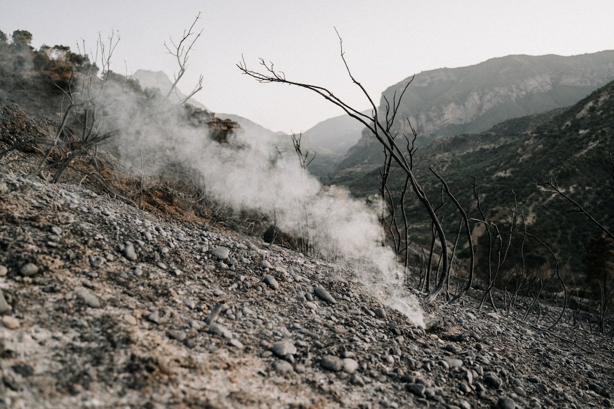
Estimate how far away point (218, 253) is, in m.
3.318
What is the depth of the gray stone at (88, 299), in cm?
192.7
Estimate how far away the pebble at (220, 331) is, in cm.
210.9
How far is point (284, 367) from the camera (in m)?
1.938
